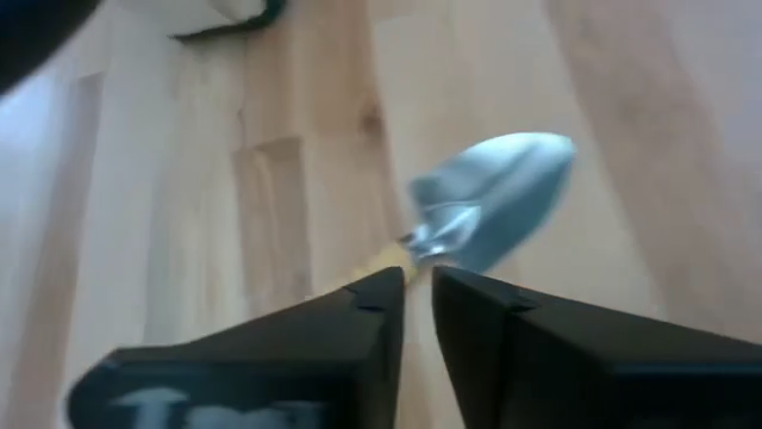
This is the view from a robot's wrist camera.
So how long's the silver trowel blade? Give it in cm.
About 7.9 cm
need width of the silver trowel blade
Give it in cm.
About 4.7 cm
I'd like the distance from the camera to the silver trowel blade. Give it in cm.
About 16.4 cm
